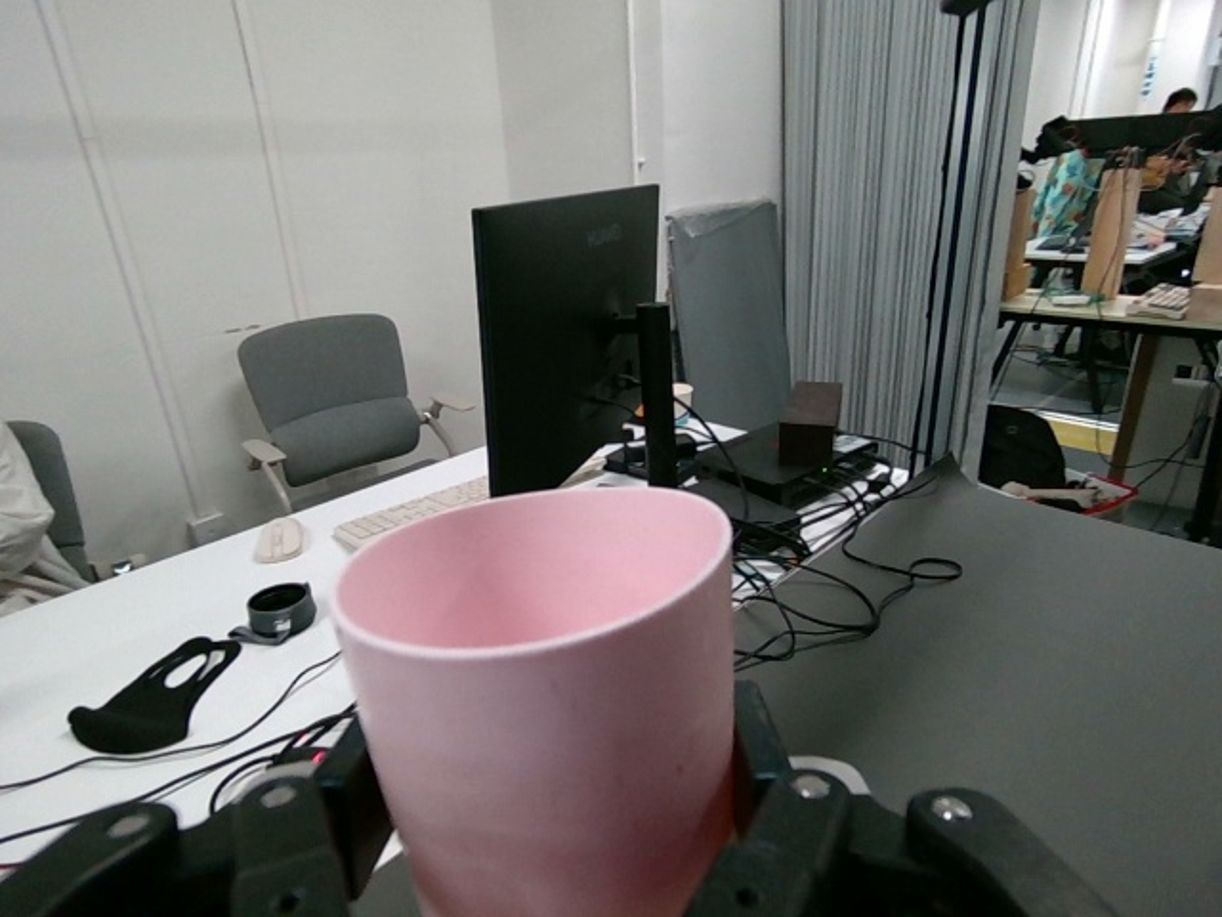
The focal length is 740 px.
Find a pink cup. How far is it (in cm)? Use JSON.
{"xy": [543, 717], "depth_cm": 9.6}
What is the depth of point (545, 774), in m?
0.10
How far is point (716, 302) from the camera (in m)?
2.31
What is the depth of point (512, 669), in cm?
9.4
